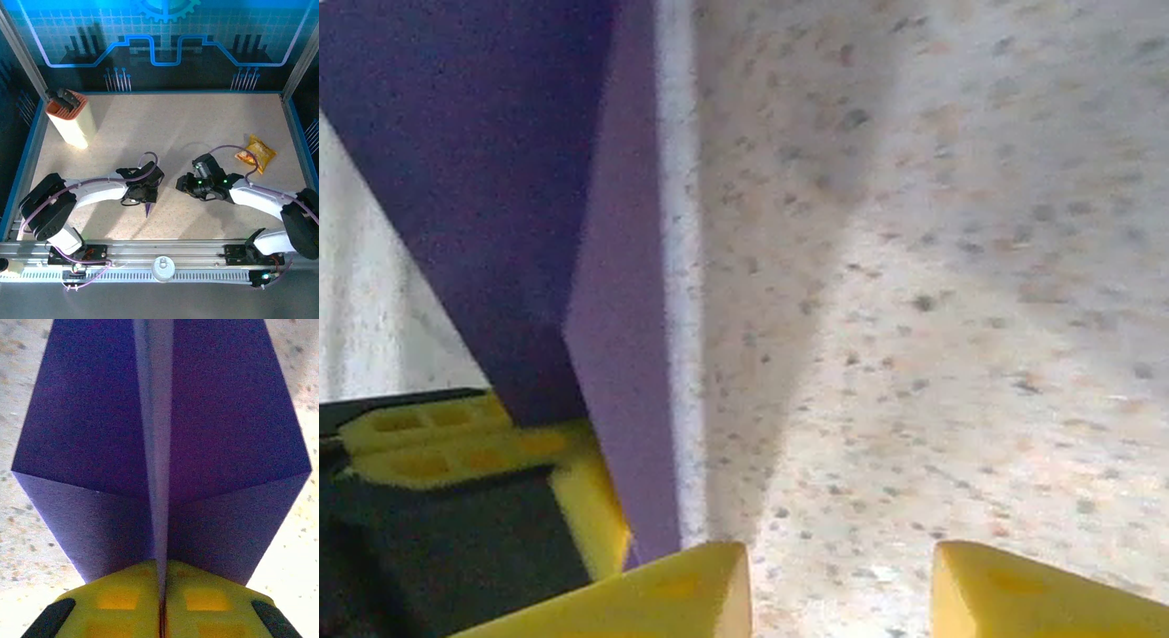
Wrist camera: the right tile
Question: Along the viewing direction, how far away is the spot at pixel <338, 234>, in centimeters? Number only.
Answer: 38.6

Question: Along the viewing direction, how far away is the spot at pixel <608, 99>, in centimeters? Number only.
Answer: 18.3

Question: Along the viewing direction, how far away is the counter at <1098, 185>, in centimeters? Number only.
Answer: 12.1

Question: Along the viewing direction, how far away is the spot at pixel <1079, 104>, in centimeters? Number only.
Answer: 12.0

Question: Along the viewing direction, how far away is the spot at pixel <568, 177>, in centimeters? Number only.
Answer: 17.9

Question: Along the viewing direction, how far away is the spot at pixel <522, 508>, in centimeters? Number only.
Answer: 16.5

